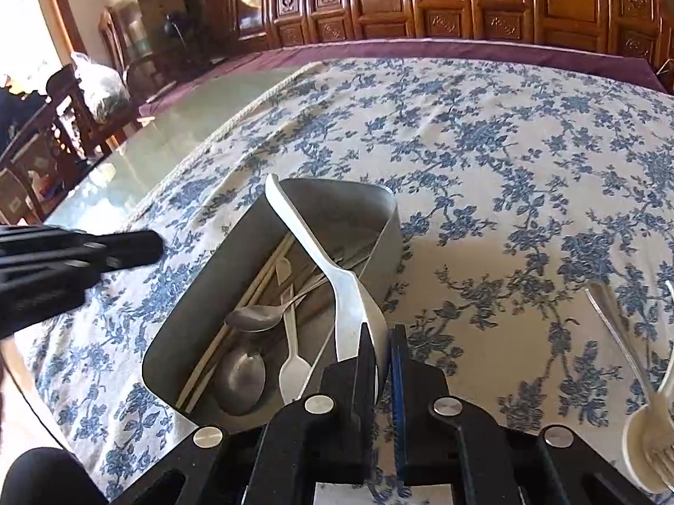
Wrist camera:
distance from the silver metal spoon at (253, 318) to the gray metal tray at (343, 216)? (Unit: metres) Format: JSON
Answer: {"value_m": 0.122}
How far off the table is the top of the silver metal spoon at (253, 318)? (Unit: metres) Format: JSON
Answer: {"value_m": 0.025}
